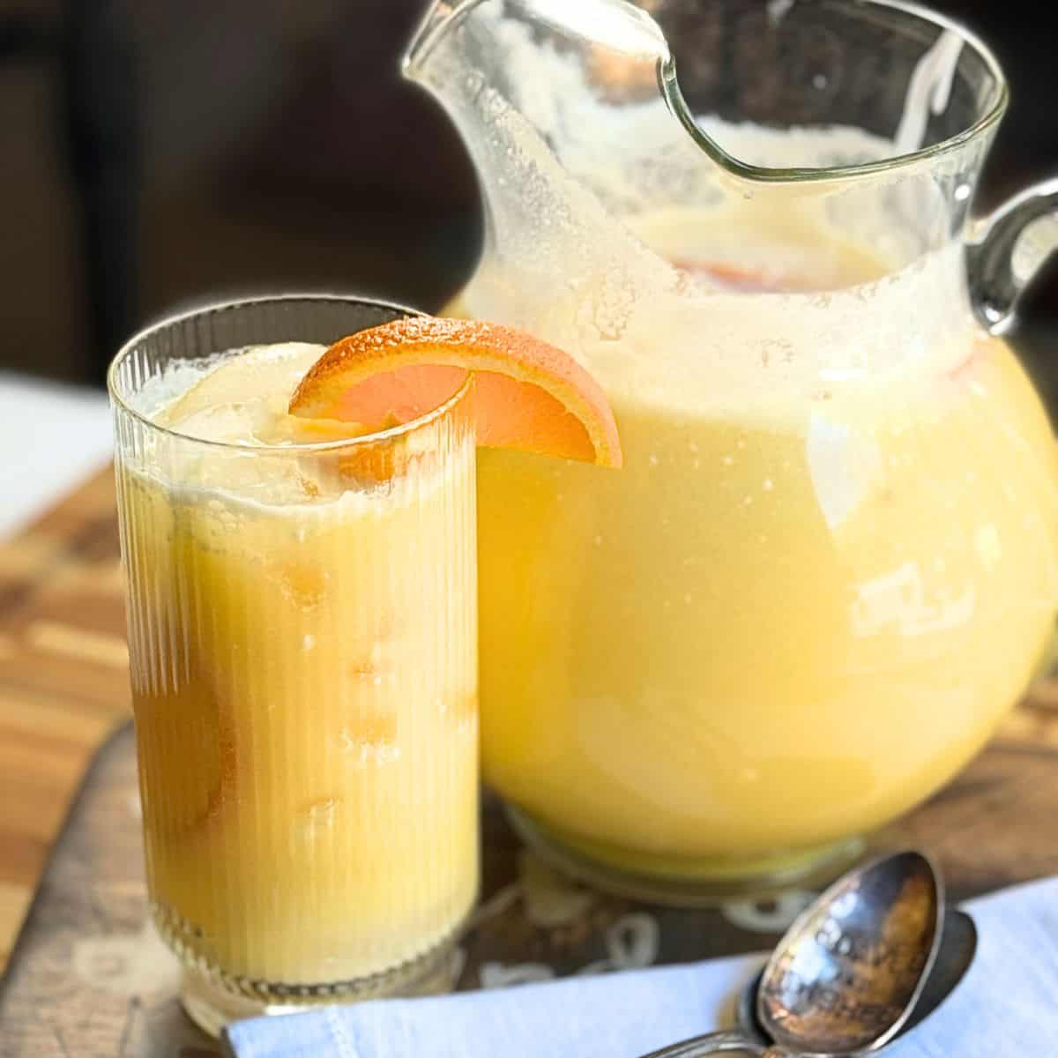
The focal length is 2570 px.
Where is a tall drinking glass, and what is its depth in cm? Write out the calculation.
Location: (300, 678)
Edge pixels: (268, 302), (326, 995)
Apparent size = √((326 - 268)² + (995 - 302)²) = 695 px
Actual size ≈ 14.0 cm
Distance from the camera = focal length · actual size / apparent size = 2570 · 14.0 / 695 = 51.8 cm
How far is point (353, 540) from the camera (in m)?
0.49
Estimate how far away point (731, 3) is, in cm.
60.8
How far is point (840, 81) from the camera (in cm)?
60.9
